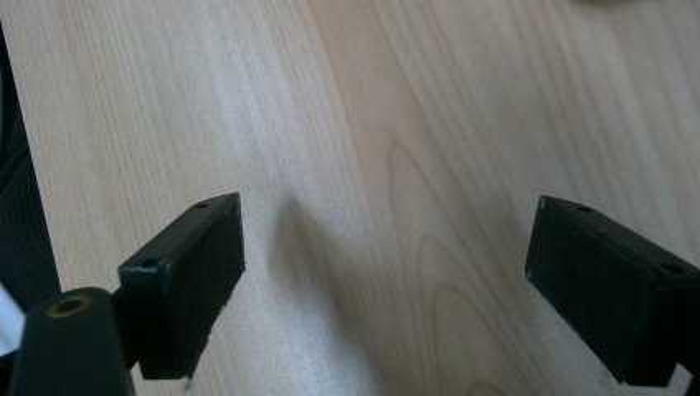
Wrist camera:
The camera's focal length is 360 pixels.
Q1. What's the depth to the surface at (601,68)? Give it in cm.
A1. 11.3 centimetres

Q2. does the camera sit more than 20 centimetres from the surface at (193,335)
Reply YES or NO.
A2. NO

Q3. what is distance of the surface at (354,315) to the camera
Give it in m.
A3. 0.117 metres

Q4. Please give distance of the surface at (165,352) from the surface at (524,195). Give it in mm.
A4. 105 millimetres

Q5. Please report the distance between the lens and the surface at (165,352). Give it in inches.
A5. 2.6 inches

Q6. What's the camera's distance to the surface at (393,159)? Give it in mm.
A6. 119 millimetres

